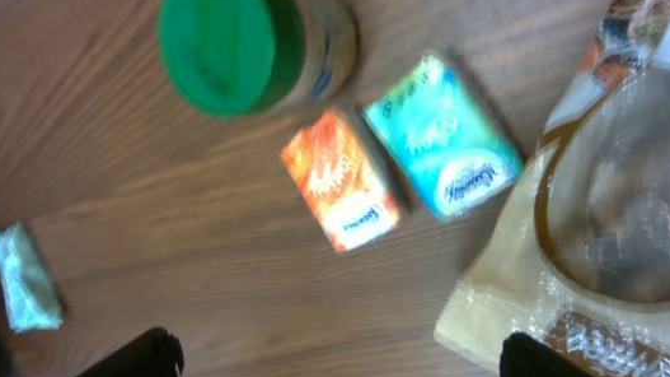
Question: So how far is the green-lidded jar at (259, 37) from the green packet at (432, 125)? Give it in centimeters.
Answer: Looks like 9.0cm.

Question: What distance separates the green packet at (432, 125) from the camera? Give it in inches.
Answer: 8.0in from the camera.

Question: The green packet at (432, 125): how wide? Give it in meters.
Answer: I'd put it at 0.049m.

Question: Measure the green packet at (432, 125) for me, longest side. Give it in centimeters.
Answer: It's about 7.2cm long.

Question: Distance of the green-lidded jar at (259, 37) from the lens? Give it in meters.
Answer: The camera is 0.169m from the green-lidded jar at (259, 37).

